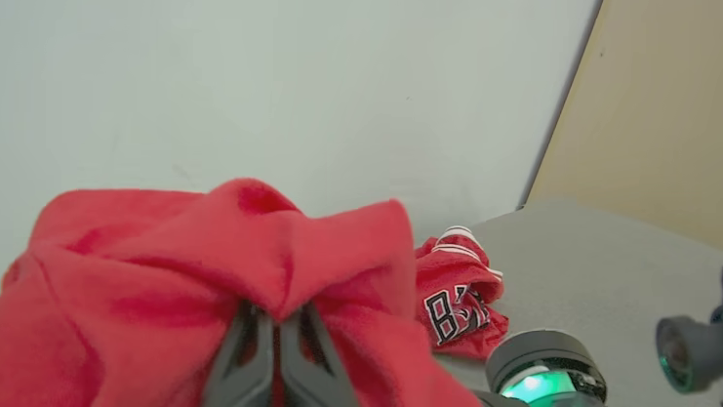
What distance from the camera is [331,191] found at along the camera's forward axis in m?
0.969

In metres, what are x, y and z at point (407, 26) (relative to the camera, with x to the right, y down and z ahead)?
(0.081, -0.332, 0.978)

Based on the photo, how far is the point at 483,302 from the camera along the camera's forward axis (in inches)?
21.98

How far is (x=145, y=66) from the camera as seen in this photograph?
1.928 feet

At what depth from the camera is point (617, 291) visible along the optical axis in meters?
0.743

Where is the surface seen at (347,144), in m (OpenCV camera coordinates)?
(-0.029, -0.112, 0.960)

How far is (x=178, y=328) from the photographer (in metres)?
0.086

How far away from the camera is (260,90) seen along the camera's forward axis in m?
0.748

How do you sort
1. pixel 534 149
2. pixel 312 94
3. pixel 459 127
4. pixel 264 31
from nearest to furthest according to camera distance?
pixel 264 31, pixel 312 94, pixel 459 127, pixel 534 149

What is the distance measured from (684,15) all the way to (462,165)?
63.9cm

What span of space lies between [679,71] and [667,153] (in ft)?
0.678

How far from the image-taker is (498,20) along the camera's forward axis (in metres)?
1.230

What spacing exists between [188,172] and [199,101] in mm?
103

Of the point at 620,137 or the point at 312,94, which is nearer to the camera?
the point at 312,94

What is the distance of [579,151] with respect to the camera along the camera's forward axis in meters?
1.553

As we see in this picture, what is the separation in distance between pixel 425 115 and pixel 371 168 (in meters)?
0.189

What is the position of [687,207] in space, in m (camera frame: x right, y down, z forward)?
(0.852, 0.018, 1.423)

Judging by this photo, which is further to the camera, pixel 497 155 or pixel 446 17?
pixel 497 155

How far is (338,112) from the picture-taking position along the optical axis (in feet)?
2.973

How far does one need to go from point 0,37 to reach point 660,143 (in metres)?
1.524

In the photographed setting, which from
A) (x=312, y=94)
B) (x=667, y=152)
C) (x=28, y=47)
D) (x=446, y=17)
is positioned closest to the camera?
(x=28, y=47)

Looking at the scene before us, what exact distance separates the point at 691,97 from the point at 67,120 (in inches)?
57.96

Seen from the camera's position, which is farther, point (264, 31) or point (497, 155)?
point (497, 155)
